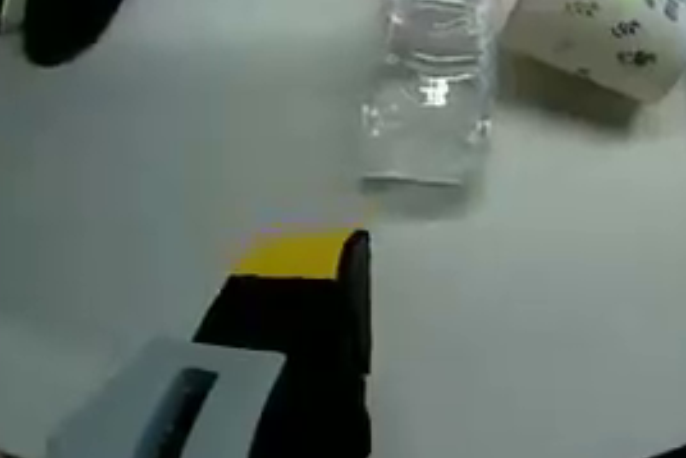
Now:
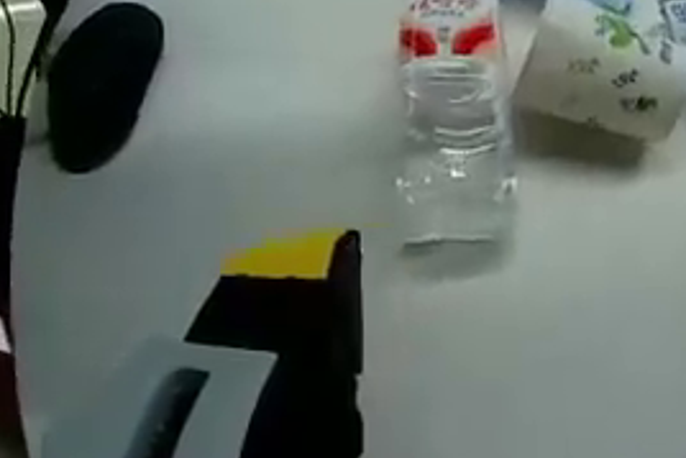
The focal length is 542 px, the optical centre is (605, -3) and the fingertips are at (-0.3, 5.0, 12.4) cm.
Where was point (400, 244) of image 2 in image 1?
[358, 177]
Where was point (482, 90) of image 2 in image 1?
[469, 21]
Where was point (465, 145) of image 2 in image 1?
[442, 72]
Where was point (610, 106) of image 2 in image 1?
[606, 57]
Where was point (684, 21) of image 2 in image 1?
out of view
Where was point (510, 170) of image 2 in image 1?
[488, 111]
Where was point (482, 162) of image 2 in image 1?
[458, 94]
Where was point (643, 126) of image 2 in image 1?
[639, 84]
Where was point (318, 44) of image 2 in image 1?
out of view
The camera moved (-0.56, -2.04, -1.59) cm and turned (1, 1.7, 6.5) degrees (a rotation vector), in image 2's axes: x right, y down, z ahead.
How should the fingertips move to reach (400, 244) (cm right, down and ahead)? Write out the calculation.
Same point in image 1: (358, 177)
Lens distortion: too large to triangulate
Estimated depth: about 20.8 cm
Right of the camera: about -9.0 cm
Down from the camera: about 10.8 cm
Offset = (right, down, depth) - fingertips = (-9.0, 10.8, 20.8) - (-0.3, 5.0, 12.4) = (-8.7, 5.8, 8.4) cm
Is that point where the fingertips would close? no
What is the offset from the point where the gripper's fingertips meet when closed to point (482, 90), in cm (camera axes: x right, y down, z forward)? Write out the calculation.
Same point in image 1: (469, 21)
Lens distortion: small
With the camera's turn undone = (469, 21) rotated by (-1, -1.7, -6.5) degrees = (456, 47)
Disparity in y = 47 - 90 = -43 px
Pixels from centre = 47 - (-3) = 50 px
Depth = (focal length * move down - pixels from centre * move ahead) / disparity = (542 * (-2.04) - 50 * (-1.59)) / (-43) = (-1105.68 - (-79.5)) / (-43) = -1026.18 / (-43) = 23.9 cm
Right of the camera: about -5.6 cm
Down from the camera: about 4.2 cm
Offset = (right, down, depth) - fingertips = (-5.6, 4.2, 23.9) - (-0.3, 5.0, 12.4) = (-5.3, -0.8, 11.5) cm
Is that point where the fingertips would close? no
